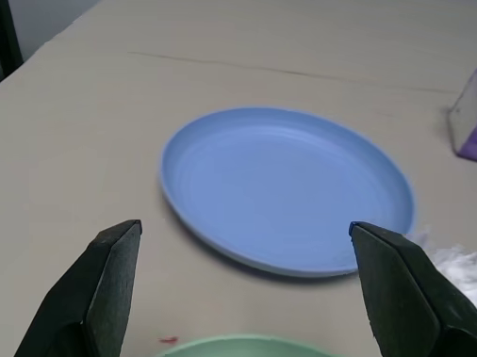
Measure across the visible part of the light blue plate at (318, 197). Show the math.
Actual size ≈ 18.0 cm
Edge pixels: (160, 171), (413, 214)
Apparent size = sqrt((413 - 160)^2 + (214 - 171)^2) = 257 px
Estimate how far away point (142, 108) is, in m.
0.379
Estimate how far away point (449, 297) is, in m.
0.076
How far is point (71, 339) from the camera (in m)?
0.074
